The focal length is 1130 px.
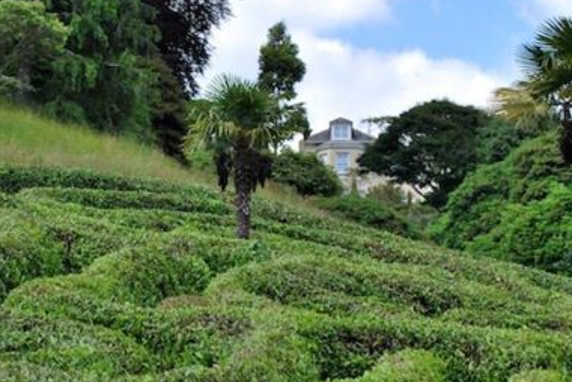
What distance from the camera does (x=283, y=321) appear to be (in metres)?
9.23

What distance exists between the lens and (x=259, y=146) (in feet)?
56.1

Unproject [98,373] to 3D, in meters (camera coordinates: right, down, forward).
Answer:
(-1.19, 1.16, 7.05)

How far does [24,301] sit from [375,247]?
30.9 feet

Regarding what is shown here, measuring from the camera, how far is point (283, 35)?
149 ft

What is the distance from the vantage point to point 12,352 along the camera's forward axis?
752cm

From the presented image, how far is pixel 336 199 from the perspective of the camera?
3540cm

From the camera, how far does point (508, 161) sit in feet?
107

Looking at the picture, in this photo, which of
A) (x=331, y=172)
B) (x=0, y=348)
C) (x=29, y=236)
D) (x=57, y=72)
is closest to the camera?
(x=0, y=348)

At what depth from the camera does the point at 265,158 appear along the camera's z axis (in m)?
17.5

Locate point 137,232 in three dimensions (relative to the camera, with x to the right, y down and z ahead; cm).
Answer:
(-184, 51, 1388)

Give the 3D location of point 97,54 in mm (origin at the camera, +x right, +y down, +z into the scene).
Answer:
(-5741, -4153, 34131)

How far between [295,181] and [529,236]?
985cm

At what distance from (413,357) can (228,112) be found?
8728 millimetres

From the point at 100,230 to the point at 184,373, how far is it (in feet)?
21.1

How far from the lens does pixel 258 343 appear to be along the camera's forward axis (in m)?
8.50

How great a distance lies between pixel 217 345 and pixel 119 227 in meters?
5.91

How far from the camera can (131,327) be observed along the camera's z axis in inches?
355

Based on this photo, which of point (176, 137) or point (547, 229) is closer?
point (547, 229)

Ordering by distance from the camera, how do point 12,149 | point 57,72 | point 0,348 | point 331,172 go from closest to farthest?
point 0,348 < point 12,149 < point 57,72 < point 331,172

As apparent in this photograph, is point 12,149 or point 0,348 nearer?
point 0,348

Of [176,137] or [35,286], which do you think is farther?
[176,137]

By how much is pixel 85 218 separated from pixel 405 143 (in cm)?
3308
